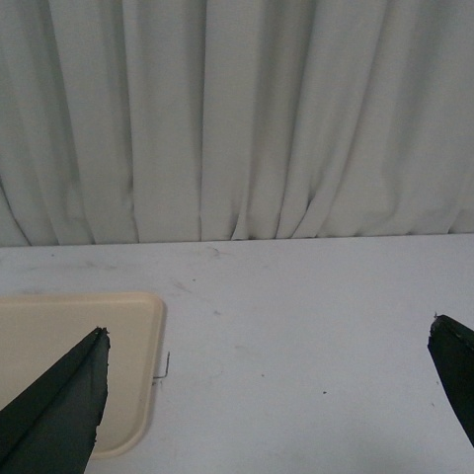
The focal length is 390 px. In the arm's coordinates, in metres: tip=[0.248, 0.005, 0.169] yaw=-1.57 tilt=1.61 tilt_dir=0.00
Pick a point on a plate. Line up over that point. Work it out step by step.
Plate: at (23, 364)
Spot straight below the gripper: below the picture
Offset right in the picture ≈ -0.232 m
Offset up in the picture ≈ 0.237 m
Picture right, in the arm's axes = (cos(yaw), sin(yaw)) = (cos(-1.57), sin(-1.57)) = (0.001, -1.000)
Picture up, in the arm's axes = (-sin(yaw), cos(yaw)) = (1.000, 0.001)
Move = offset right × picture right + offset up × picture up = -0.232 × (0.001, -1.000) + 0.237 × (1.000, 0.001) = (0.237, 0.232) m
Goal = tip + move = (0.248, 0.005) + (0.237, 0.232) = (0.485, 0.237) m
Distance to move = √(0.237² + 0.232²) = 0.332 m
Lined up before the move (within 0.02 m)? 0.332 ≥ 0.02, so no
